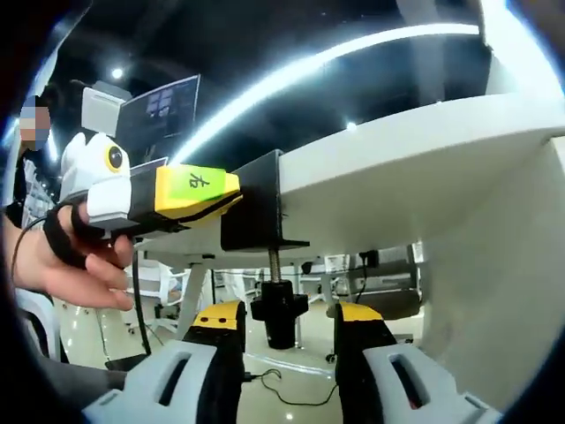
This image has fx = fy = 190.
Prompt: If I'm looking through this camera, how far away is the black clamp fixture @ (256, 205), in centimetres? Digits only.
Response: 10.2

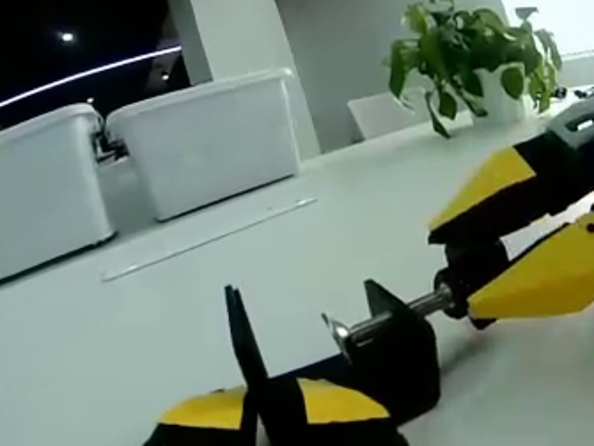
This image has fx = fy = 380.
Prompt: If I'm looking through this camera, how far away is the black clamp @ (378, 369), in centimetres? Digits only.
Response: 11.1

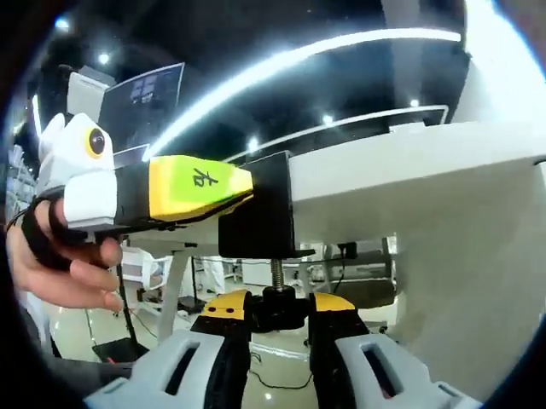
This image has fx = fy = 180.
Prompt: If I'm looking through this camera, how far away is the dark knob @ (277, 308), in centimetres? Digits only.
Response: 9.3

